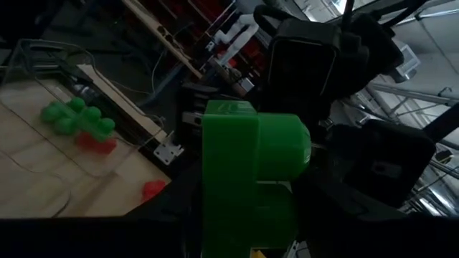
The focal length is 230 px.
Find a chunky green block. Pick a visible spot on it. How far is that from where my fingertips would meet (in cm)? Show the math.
Where the fingertips would meet: pixel (252, 171), depth ~ 11.0 cm
Chunky green block: pixel (255, 143), depth ~ 7.8 cm
Forward = object depth - fingertip depth = 7.8 - 11.0 = -3.2 cm
Right of the fingertips ~ -0.2 cm
Down from the fingertips ~ -1.5 cm
Total distance = sqrt(forward**2 + right**2 + down**2) = sqrt((-3.2)**2 + (-0.2)**2 + (-1.5)**2) = 3.5 cm
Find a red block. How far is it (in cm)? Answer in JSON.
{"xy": [102, 147], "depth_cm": 45.8}
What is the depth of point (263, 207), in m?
0.087
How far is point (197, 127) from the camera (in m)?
0.196
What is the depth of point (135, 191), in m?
0.475
